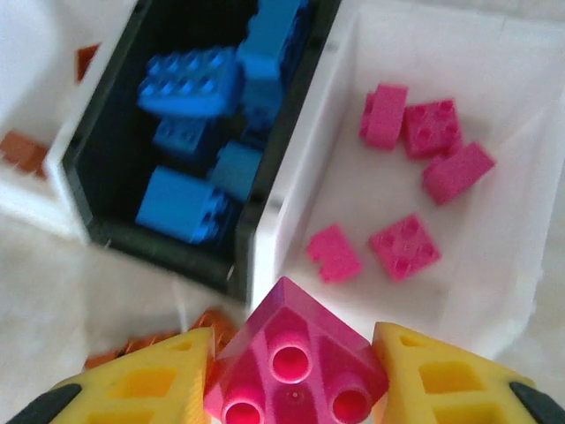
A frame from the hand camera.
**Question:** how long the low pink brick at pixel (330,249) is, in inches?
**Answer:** about 1.2 inches

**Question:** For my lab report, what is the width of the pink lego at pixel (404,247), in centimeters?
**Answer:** about 3.2 centimeters

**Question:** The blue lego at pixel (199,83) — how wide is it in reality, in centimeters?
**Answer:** about 3.6 centimeters

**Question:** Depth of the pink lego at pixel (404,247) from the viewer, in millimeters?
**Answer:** about 206 millimeters

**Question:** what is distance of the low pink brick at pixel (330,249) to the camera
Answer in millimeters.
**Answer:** about 202 millimeters

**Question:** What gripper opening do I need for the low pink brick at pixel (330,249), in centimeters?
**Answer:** about 1.9 centimeters

